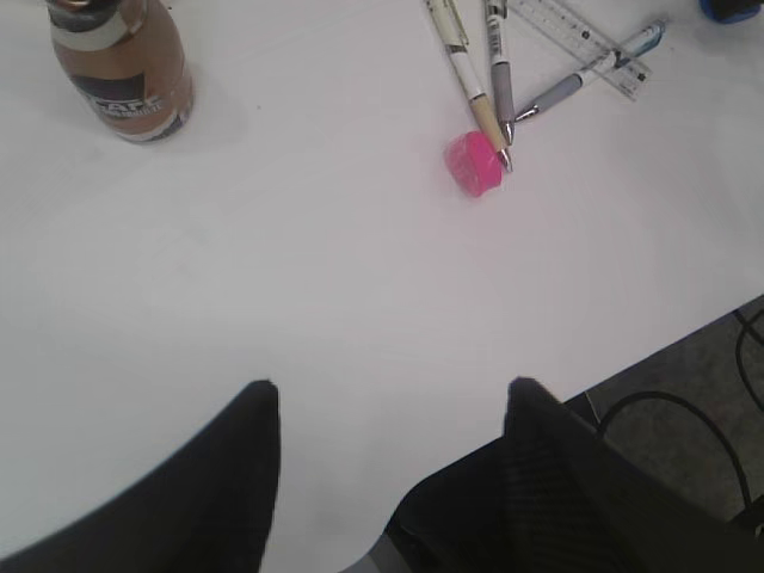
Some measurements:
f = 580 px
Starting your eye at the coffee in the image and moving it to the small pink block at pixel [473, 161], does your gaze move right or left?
right
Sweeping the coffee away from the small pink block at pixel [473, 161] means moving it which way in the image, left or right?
left
